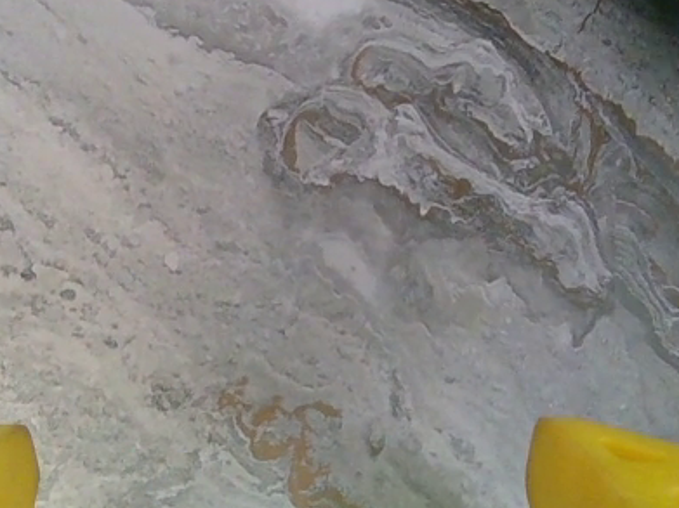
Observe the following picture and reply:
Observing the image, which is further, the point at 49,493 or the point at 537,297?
the point at 537,297

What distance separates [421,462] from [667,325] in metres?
0.088

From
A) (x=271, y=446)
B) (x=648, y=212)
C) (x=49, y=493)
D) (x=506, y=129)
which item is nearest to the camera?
(x=49, y=493)

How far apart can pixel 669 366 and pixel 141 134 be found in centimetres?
15.6

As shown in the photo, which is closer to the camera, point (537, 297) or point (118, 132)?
point (118, 132)

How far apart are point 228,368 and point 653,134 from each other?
5.62 inches

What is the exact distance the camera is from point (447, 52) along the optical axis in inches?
6.72

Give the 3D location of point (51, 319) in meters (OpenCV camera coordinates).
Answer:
(-0.053, 0.012, 0.123)

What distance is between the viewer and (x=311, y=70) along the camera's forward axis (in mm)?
152

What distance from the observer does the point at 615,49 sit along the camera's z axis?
199mm

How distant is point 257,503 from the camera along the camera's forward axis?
0.459 feet

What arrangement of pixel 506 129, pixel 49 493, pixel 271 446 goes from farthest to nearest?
pixel 506 129
pixel 271 446
pixel 49 493

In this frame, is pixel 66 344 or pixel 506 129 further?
pixel 506 129

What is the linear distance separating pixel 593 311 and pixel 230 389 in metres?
0.101

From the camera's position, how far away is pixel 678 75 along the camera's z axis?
0.211m

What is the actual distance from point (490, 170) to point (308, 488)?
8.7 centimetres

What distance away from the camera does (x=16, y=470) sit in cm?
8.6

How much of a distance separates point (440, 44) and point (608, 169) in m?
0.061

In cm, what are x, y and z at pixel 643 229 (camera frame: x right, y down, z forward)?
(8.4, -0.7, 19.9)

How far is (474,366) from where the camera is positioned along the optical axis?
16.8cm

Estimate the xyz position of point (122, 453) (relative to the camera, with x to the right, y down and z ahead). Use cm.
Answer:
(-4.1, 3.8, 12.8)

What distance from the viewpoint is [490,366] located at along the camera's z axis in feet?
0.558

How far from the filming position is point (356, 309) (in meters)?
0.154
